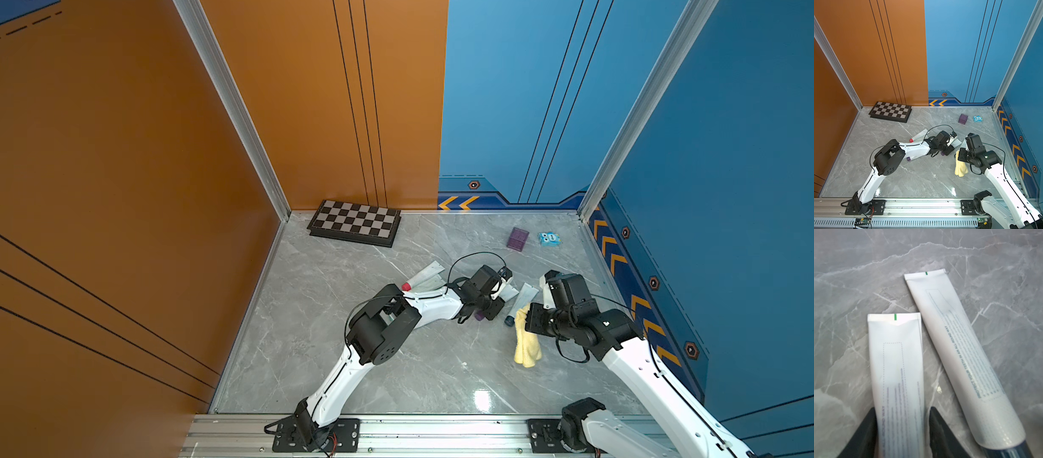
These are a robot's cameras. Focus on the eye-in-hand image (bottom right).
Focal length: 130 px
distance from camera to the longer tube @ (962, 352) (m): 0.11
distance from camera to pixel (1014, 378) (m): 0.14
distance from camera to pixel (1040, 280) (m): 0.19
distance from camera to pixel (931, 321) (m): 0.12
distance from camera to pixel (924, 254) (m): 0.15
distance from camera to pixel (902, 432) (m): 0.09
